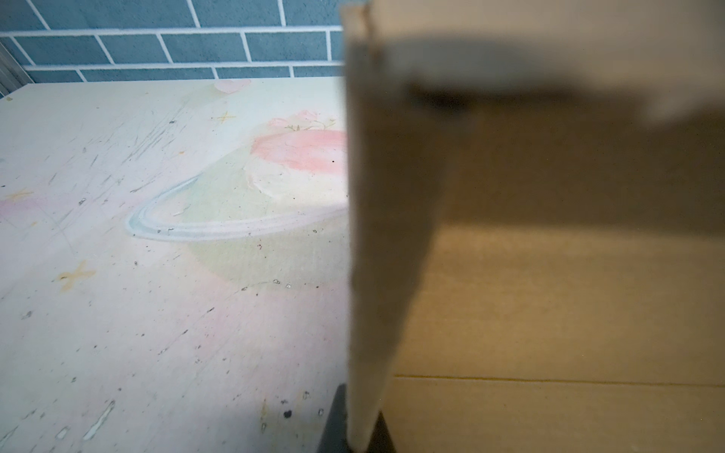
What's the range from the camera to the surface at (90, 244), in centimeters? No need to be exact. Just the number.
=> 20
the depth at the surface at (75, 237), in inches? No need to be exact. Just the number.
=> 8
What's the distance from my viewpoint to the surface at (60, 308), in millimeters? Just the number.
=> 166
